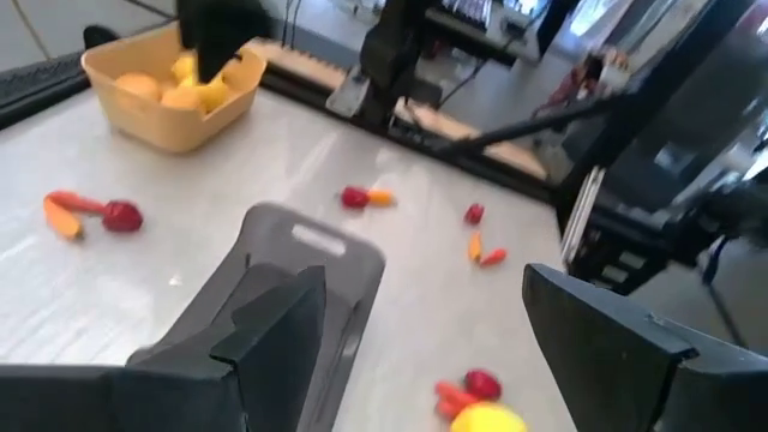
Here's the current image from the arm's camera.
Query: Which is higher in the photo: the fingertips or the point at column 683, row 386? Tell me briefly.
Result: In the photo, the fingertips appear higher than the point at column 683, row 386.
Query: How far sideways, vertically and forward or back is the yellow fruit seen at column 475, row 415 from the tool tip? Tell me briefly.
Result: Move the gripper 6.6 cm to the right, 21.8 cm down and 16.1 cm forward.
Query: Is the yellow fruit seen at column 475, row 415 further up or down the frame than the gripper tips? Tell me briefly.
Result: The yellow fruit seen at column 475, row 415 is further down in the frame.
